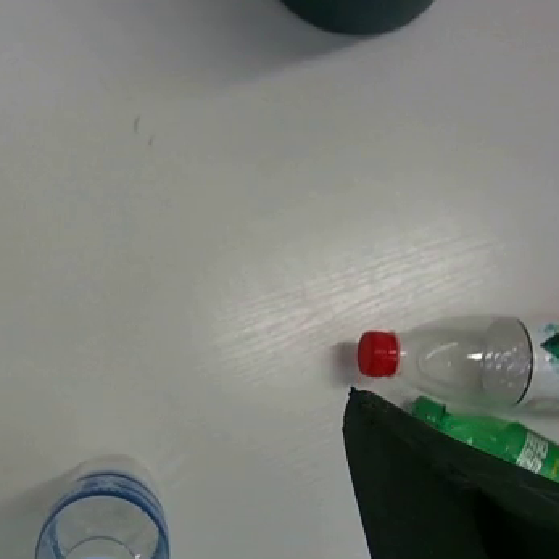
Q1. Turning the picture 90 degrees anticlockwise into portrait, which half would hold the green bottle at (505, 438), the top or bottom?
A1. Top

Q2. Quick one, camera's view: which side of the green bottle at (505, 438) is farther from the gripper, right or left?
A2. Right

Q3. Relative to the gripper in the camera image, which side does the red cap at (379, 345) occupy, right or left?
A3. Right

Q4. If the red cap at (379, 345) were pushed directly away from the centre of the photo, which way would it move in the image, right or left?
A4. Right

